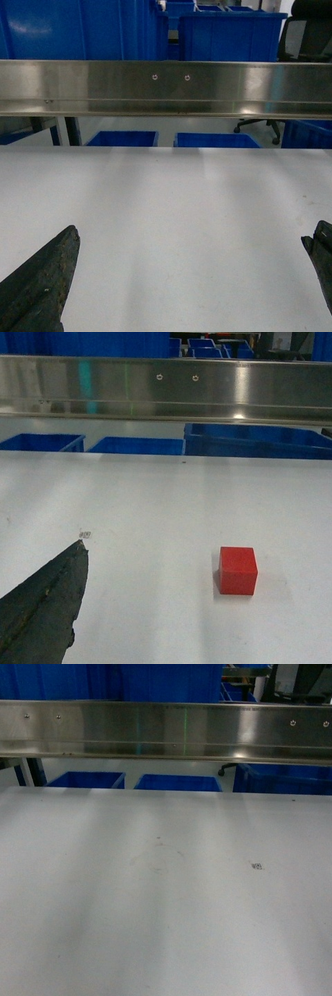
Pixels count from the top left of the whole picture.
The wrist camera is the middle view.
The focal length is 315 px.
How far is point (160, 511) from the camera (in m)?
0.45
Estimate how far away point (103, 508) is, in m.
0.46
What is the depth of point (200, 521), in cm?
43.8
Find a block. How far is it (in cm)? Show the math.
Position in the image: (238, 570)
Edges: (238, 547), (238, 594)
Apparent size = 594 - 547 = 47 px
Physical size: about 4.9 cm
Depth = focal length * physical size / apparent size = 315 * 4.9 / 47 = 32.8 cm
